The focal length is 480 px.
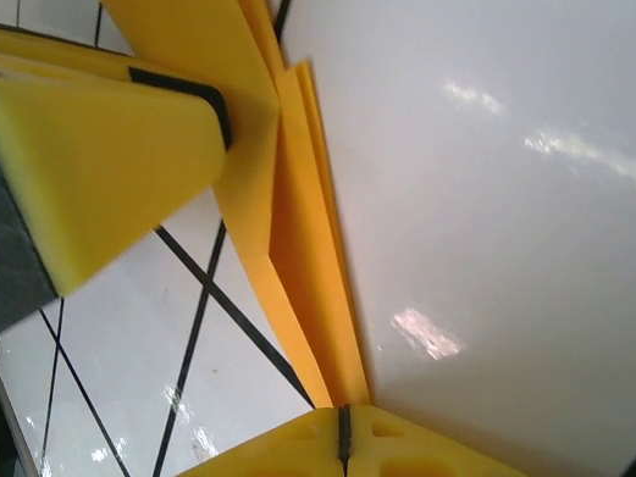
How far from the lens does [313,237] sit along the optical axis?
0.10 metres

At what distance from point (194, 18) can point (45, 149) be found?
0.187ft

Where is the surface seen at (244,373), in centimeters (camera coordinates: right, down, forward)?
(-1.9, 3.5, 12.5)

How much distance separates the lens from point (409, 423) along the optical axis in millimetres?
78

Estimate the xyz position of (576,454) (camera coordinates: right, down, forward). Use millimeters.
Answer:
(38, 31, 67)

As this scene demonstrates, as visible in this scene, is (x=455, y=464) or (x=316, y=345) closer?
(x=455, y=464)

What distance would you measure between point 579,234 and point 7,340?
33.8 centimetres

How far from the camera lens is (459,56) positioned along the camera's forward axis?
78 mm

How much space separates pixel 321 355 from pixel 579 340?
0.05 m

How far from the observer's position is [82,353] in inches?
8.25

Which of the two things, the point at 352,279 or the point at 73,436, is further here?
the point at 73,436

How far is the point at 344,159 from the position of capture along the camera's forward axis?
0.317 ft

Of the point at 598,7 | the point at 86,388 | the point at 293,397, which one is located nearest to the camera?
the point at 598,7

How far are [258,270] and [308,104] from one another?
0.04m

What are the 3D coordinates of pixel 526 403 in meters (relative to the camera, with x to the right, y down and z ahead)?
(0.032, 0.025, 0.072)

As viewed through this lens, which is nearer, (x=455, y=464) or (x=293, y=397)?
(x=455, y=464)

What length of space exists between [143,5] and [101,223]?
73 mm

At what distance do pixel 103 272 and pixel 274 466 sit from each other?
142 mm

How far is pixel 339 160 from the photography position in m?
0.10

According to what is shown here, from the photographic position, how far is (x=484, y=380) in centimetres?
7.7

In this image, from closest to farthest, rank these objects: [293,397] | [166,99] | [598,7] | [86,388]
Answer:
[598,7] → [166,99] → [293,397] → [86,388]

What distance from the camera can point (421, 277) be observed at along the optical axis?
0.09 metres

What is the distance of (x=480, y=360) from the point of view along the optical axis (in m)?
0.08
